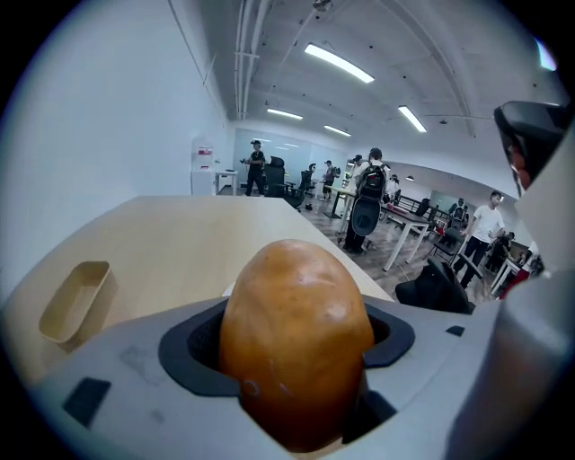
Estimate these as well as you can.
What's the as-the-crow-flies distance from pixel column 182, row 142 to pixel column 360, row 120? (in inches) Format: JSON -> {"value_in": 215.8}
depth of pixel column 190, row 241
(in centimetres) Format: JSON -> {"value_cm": 30.5}
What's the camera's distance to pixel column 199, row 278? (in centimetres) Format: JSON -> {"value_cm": 21.1}
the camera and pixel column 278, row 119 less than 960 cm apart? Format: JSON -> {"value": true}
